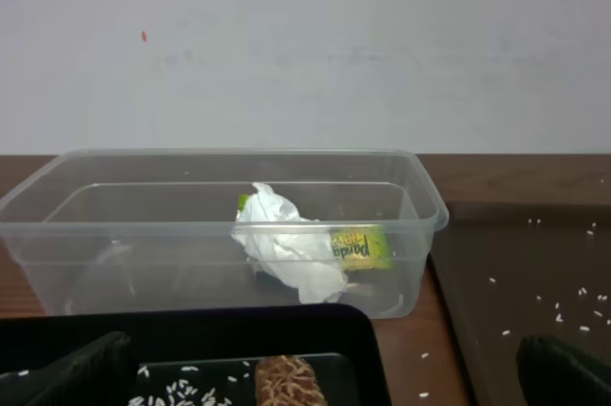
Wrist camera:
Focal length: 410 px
Query: left shift needed to align gripper with the white tissue located at x=312, y=274? Write 1 for yes and 0 for no.
Result: 1
Query: Advance the TCP 40 cm along its approach direction: would it remain short of the white tissue located at x=312, y=274? Write 1 for yes and 0 for no.
Result: 0
